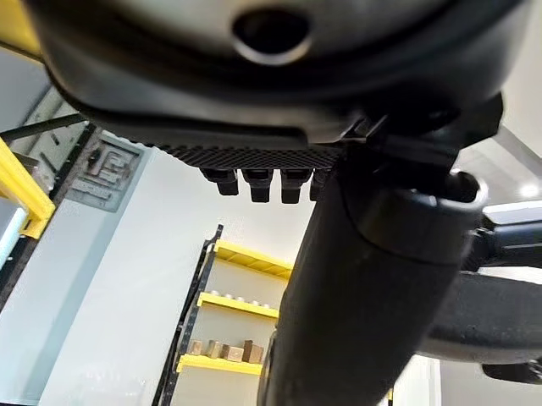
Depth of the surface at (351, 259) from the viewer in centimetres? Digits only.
7.2
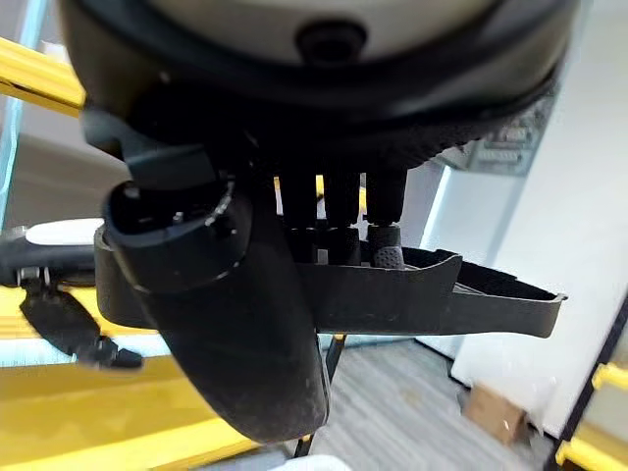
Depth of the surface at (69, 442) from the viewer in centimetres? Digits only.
63.9
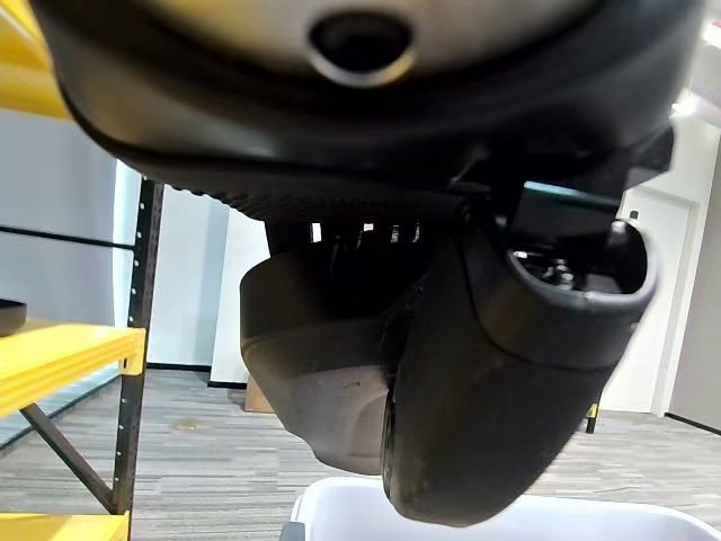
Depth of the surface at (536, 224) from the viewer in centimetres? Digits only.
6.7
